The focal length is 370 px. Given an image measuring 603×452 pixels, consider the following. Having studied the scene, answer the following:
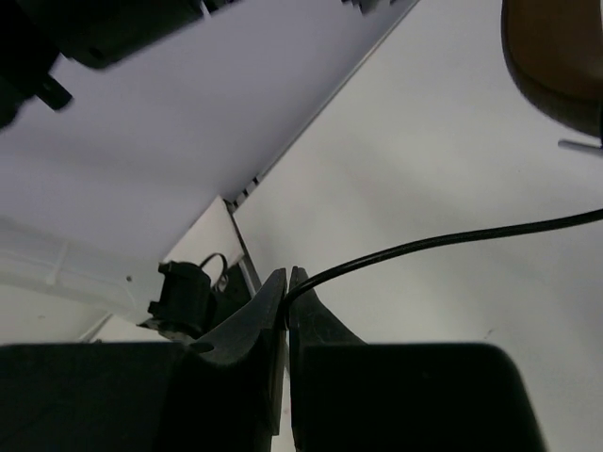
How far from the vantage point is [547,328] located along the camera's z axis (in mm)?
281

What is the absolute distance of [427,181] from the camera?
41.6 cm

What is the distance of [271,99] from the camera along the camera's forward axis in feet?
2.130

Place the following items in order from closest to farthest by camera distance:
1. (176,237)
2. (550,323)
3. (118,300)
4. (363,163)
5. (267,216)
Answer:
(550,323) < (118,300) < (363,163) < (267,216) < (176,237)

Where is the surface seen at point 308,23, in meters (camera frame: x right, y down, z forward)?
(0.008, -0.329, 0.591)

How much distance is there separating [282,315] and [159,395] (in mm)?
66

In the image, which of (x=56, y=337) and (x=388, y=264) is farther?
(x=56, y=337)

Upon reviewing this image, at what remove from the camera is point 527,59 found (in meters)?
0.115

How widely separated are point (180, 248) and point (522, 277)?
61.7 cm

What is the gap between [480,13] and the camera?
0.470m

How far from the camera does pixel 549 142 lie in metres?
0.341

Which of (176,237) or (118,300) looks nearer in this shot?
(118,300)

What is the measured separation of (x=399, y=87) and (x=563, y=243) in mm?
311

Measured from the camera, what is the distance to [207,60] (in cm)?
58.0

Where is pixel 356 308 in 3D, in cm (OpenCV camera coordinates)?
(5.8, 8.7, 40.6)

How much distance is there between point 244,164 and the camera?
710 millimetres

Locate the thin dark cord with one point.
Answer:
(452,240)

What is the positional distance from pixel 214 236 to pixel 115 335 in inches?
12.74
